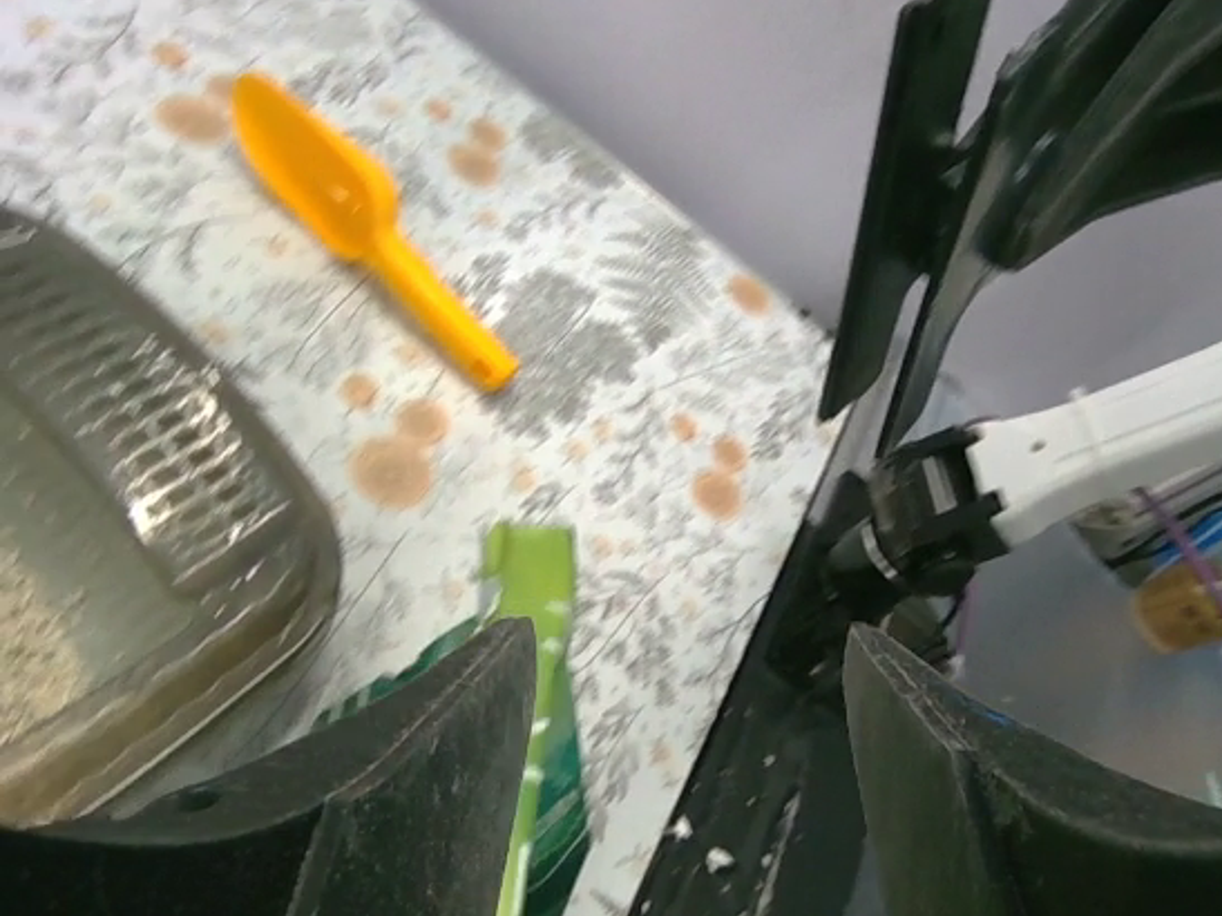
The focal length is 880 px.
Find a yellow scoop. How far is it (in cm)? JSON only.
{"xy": [336, 188], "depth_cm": 51.8}
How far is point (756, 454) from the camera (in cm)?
65.3
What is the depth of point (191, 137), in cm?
53.0
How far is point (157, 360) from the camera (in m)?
0.372
